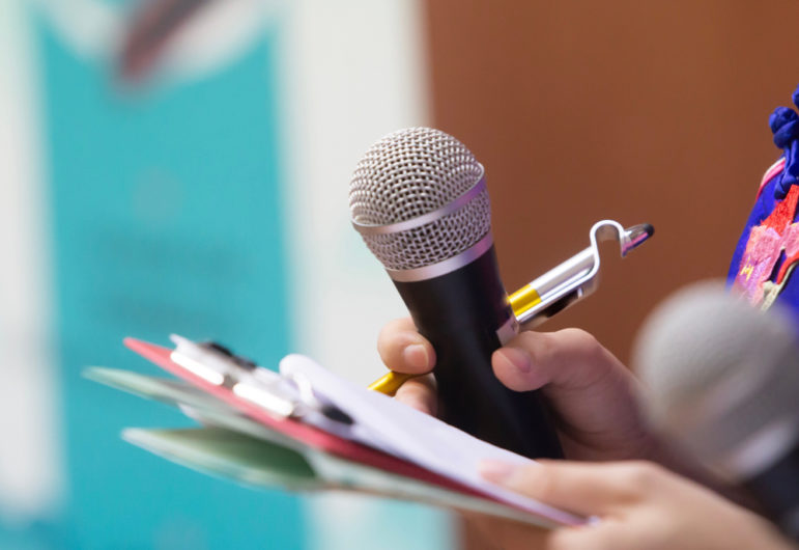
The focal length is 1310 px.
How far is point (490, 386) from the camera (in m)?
0.549
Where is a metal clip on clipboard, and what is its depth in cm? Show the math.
Position in the image: (259, 384)
Endpoints: (170, 338), (350, 425)
Apparent size = √((350 - 170)² + (425 - 338)²) = 200 px
Real size ≈ 7.0 cm
Distance from the camera = focal length · real size / apparent size = 1310 · 7.0 / 200 = 45.9 cm
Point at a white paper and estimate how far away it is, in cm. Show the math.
Position in the image: (419, 436)
Endpoints: (282, 361), (580, 523)
Apparent size = √((580 - 282)² + (523 - 361)²) = 339 px
Real size ≈ 11.5 cm
Distance from the camera = focal length · real size / apparent size = 1310 · 11.5 / 339 = 44.4 cm
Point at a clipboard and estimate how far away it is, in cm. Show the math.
Position in the image: (330, 452)
Endpoints: (89, 369), (582, 519)
Apparent size = √((582 - 89)² + (519 - 369)²) = 515 px
Real size ≈ 16.8 cm
Distance from the camera = focal length · real size / apparent size = 1310 · 16.8 / 515 = 42.7 cm
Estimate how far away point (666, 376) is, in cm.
40.3
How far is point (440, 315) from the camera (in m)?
0.542
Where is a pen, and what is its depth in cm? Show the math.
Position in the image: (551, 286)
Endpoints: (381, 392), (649, 224)
Apparent size = √((649 - 381)² + (392 - 224)²) = 316 px
Real size ≈ 14.1 cm
Distance from the camera = focal length · real size / apparent size = 1310 · 14.1 / 316 = 58.5 cm
